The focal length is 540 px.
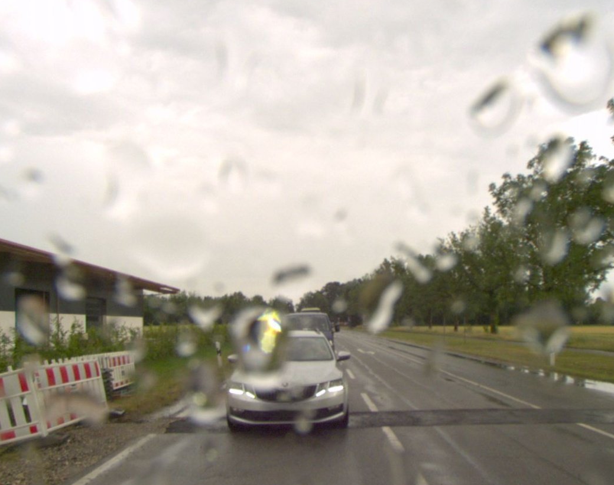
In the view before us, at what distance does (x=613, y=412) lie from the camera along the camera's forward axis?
363 inches

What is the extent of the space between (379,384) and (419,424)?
5.75m

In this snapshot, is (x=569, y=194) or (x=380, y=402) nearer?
(x=380, y=402)

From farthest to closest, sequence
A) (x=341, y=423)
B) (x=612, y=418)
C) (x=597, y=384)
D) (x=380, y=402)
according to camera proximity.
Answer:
(x=597, y=384), (x=380, y=402), (x=612, y=418), (x=341, y=423)

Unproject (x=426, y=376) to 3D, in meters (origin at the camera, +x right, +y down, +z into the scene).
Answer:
(3.57, 3.98, 15.36)

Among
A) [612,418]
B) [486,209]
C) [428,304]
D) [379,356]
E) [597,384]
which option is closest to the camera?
[612,418]

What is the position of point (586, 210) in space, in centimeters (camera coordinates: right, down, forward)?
(1350, -142, 2624)

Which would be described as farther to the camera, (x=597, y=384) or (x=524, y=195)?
(x=524, y=195)

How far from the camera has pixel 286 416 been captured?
22.4ft

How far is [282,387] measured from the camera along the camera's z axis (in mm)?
6966

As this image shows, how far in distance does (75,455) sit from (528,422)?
22.0 feet

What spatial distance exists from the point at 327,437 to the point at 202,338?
3002 cm

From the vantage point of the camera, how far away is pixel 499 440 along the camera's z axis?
687 cm

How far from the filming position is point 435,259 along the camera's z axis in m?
68.1

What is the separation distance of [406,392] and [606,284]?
2654 centimetres

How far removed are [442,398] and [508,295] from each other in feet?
119

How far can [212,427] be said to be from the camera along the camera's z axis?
8.48 metres

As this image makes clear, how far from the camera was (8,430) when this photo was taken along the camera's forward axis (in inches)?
358

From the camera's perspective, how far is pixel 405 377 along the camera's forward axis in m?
14.9

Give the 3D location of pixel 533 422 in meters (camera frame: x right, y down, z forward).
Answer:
(3.65, 2.88, 8.20)

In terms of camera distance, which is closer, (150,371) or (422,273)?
(150,371)

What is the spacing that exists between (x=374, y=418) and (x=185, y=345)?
23.5 metres

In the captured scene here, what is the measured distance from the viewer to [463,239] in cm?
5366
